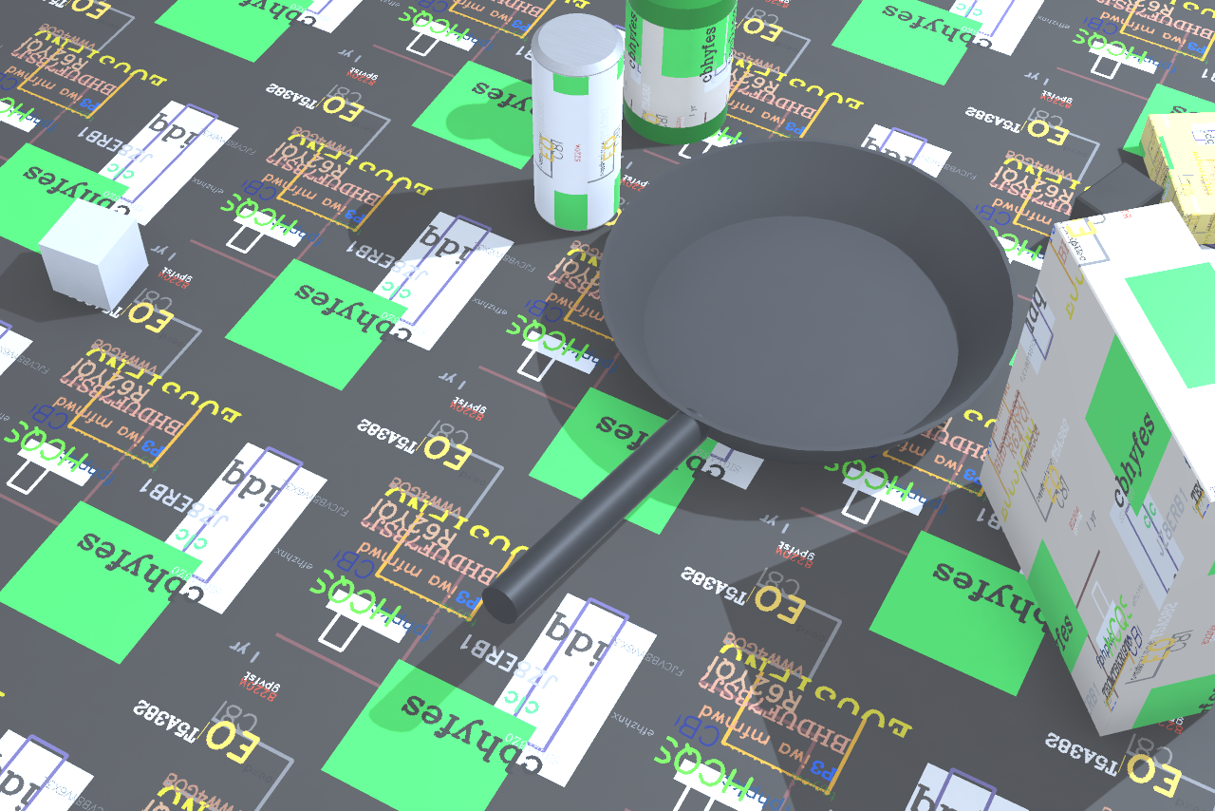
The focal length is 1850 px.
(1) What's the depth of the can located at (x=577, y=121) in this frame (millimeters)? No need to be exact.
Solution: Approximately 1068 mm.
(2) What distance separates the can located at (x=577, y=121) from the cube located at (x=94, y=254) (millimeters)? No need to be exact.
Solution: Around 290 mm, point to point.
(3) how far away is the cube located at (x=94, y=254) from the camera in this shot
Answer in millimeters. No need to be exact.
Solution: Roughly 1073 mm.
